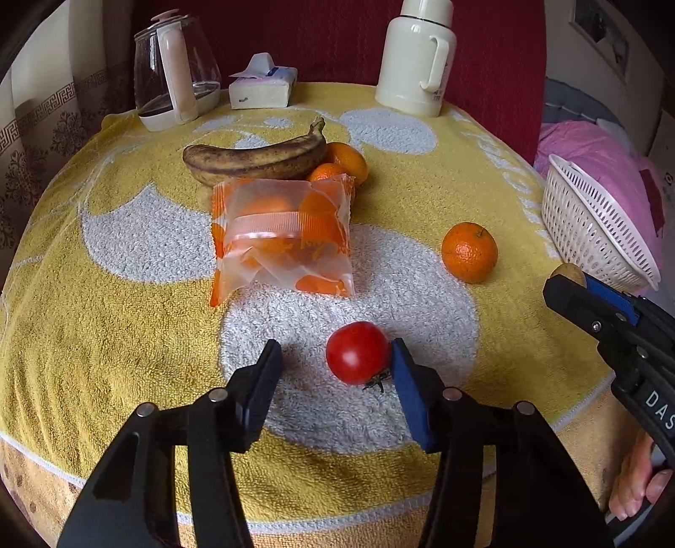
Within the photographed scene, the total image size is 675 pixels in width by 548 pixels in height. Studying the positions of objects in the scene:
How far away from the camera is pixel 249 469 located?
0.282 feet

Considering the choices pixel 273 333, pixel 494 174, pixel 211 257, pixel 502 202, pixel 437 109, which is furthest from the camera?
pixel 437 109

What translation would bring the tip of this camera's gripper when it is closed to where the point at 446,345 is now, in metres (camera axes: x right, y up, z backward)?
(0.063, -0.003, -0.002)

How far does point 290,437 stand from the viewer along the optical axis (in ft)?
0.32

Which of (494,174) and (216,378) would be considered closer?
(216,378)

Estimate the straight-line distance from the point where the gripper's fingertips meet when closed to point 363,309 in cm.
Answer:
2.7

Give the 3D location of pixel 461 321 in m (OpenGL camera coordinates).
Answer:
(0.077, -0.026, -0.142)

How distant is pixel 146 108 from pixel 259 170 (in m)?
0.36

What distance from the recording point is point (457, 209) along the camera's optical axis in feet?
0.68

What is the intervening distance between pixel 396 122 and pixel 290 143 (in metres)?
0.24

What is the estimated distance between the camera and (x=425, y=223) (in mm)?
192

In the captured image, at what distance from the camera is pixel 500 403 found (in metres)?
0.11

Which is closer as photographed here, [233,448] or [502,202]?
[233,448]

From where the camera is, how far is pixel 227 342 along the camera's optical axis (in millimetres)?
125

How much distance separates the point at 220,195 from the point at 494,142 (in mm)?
437

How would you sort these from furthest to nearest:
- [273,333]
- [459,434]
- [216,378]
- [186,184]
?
[186,184] → [273,333] → [216,378] → [459,434]

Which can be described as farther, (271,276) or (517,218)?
(517,218)

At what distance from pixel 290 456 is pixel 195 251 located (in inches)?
5.50

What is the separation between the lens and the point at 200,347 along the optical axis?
0.400 ft

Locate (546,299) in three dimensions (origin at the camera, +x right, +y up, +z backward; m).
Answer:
(0.113, -0.012, -0.104)

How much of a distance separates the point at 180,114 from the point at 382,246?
0.35 m

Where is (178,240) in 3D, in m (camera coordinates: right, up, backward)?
(-0.113, 0.027, -0.163)

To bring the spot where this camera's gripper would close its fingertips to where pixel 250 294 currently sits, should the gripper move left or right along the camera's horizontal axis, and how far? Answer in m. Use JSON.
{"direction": "left", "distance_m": 0.048}

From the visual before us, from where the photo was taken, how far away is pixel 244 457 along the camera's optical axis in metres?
0.09

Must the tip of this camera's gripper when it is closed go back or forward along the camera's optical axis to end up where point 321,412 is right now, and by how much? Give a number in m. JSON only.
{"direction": "back", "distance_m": 0.024}

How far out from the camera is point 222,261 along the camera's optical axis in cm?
12.3

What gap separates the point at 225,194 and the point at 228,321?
7.5 cm
